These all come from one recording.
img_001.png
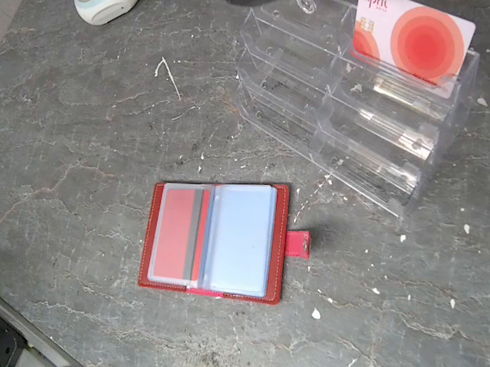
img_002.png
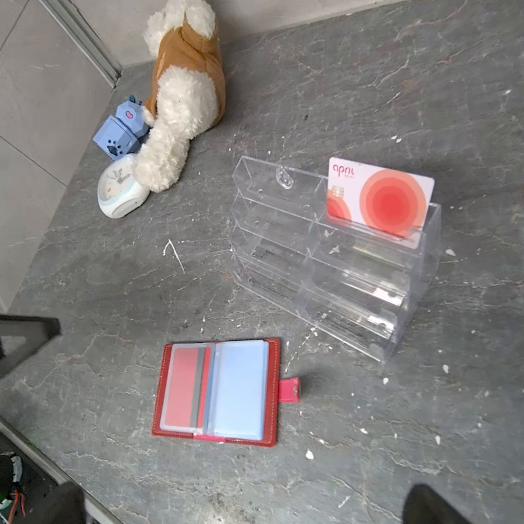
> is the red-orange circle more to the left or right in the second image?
Right
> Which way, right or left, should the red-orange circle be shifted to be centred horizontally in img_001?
Left
